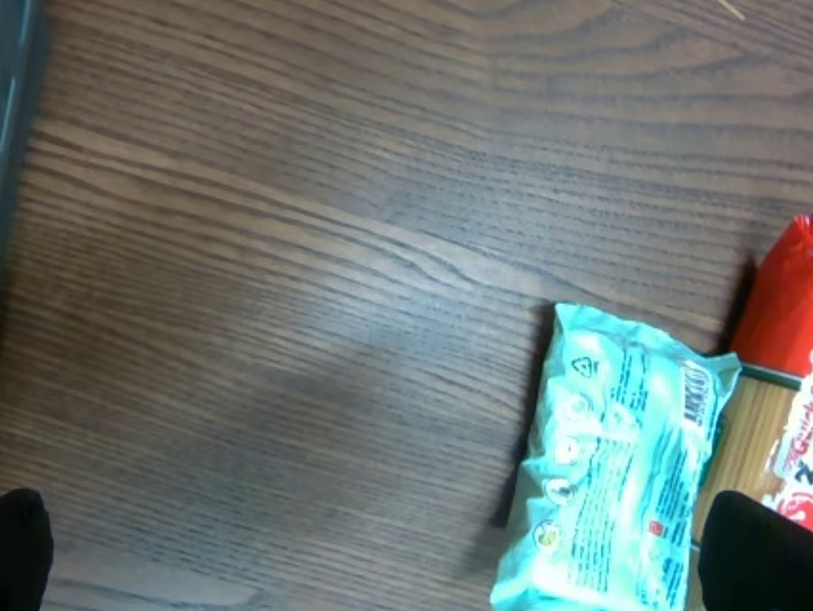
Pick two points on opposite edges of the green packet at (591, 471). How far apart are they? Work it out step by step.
Real span ≈ 6.8 cm
Edge pixels: (528, 457), (695, 495)
Apparent span = √((695 − 528)² + (495 − 457)²) = 171 px
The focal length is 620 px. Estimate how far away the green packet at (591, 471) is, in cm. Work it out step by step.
Depth = focal length × real span / apparent span = 620 × 6.8 / 171 = 24.7 cm
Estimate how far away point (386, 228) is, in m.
0.265
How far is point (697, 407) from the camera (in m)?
0.249
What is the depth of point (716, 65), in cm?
27.8
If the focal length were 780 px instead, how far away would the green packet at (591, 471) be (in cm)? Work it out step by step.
Depth = focal length × real span / apparent span = 780 × 6.8 / 171 = 31.0 cm
